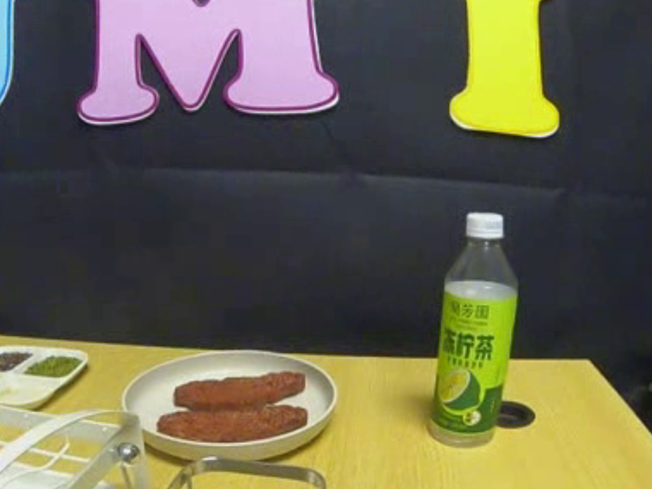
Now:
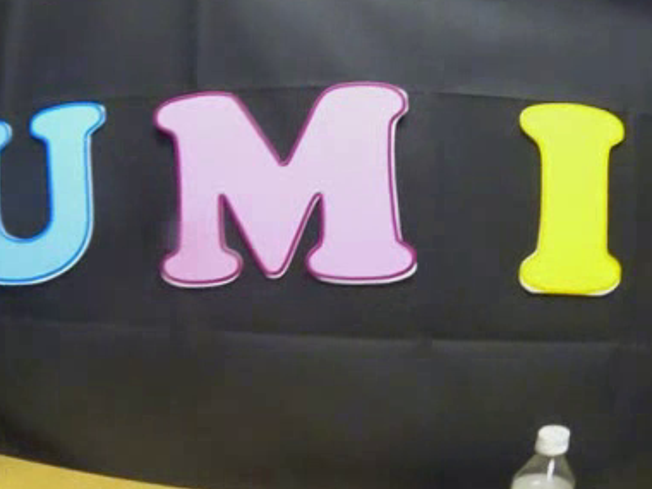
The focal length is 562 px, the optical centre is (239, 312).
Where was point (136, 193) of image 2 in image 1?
[56, 43]
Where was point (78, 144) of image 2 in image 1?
[2, 5]
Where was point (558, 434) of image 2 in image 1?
[491, 218]
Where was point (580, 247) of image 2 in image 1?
[513, 88]
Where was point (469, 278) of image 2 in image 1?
[397, 114]
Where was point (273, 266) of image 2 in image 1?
[190, 100]
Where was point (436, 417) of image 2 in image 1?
[368, 263]
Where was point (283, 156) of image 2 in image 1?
out of view
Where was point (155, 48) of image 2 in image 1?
out of view
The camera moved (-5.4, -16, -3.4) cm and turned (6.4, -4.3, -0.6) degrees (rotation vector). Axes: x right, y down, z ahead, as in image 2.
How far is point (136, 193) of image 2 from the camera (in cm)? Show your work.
Same point in image 1: (56, 43)
Lens distortion: too large to triangulate
Depth by eye ~ 77.3 cm
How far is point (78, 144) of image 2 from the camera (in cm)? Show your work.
Same point in image 1: (2, 5)
Lens distortion: too large to triangulate
Depth by eye ~ 77.8 cm
